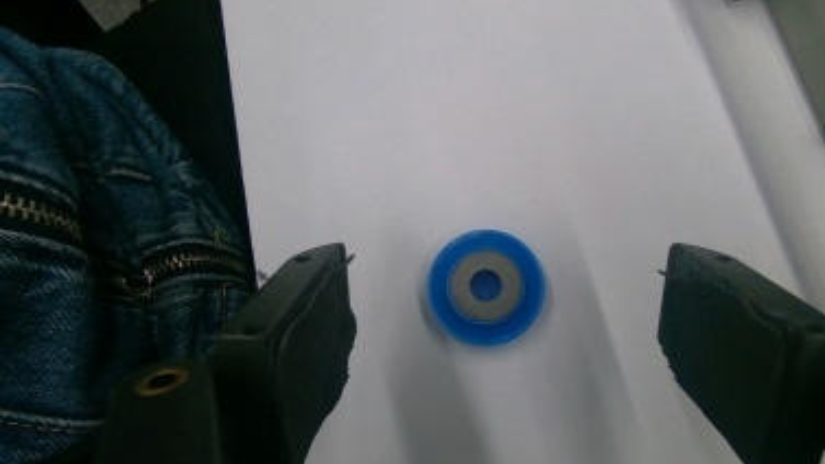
> What's the camera's distance to the blue round spool at 484,333?
about 4.6in
> Set the gripper width for the blue round spool at 484,333: how wide is it?
about 1.1in
